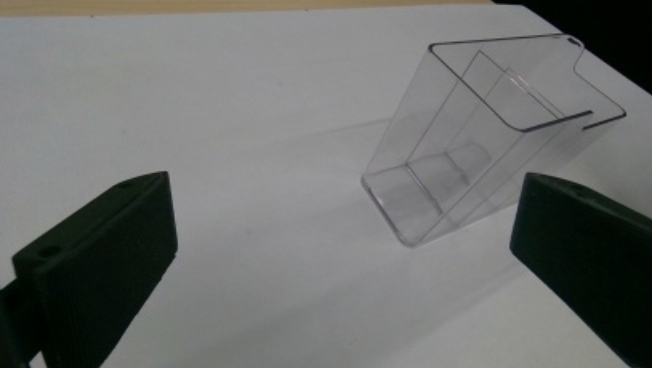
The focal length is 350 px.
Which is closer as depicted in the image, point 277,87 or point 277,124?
point 277,124

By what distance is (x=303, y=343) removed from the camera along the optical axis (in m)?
0.166

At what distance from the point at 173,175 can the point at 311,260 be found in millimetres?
95

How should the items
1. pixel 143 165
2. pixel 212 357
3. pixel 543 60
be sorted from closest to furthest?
pixel 212 357 → pixel 143 165 → pixel 543 60

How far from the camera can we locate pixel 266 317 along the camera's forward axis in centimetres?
16.9

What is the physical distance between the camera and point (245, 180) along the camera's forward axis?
215 mm

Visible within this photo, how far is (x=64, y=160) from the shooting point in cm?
19.2

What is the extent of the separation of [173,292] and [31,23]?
0.240 meters

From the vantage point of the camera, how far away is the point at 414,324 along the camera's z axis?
0.186 m

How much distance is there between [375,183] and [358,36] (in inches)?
7.98

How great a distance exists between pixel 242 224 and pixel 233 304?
0.045 m

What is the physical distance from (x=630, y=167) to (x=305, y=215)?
0.332 m

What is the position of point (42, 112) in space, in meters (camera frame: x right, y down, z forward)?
(-0.173, -0.043, 0.207)

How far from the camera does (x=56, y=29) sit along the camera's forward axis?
25.4cm

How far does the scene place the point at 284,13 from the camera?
0.352 metres

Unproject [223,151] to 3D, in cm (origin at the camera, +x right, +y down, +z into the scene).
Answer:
(-6.7, -2.1, 22.4)

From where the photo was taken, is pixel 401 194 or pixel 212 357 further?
pixel 401 194

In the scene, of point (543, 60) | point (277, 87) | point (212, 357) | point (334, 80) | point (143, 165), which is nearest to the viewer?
point (212, 357)

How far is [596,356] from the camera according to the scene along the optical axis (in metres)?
0.203

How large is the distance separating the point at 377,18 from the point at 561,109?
239mm

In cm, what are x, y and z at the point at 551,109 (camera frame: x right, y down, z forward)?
(14.8, -4.9, 22.9)

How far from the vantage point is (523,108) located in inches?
8.08

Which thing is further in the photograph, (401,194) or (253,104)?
(253,104)
